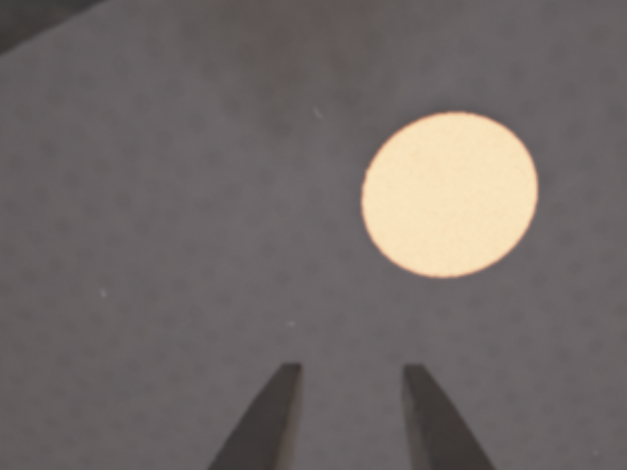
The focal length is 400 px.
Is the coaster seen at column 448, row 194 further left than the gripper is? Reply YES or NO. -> NO
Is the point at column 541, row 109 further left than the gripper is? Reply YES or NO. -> NO
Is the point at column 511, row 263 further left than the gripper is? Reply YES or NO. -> NO
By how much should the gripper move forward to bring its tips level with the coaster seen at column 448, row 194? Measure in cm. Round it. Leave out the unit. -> 12
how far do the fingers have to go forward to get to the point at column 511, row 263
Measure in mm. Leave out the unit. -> 132
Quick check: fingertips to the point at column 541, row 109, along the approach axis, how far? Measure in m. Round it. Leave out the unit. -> 0.12
